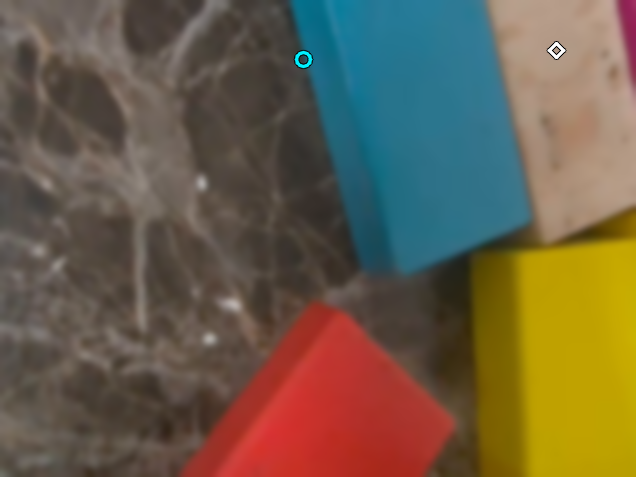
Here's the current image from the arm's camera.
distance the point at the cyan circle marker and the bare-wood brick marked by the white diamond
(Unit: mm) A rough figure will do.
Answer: 46
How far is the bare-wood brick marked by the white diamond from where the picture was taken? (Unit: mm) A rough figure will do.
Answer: 114
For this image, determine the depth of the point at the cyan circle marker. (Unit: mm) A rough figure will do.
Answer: 111
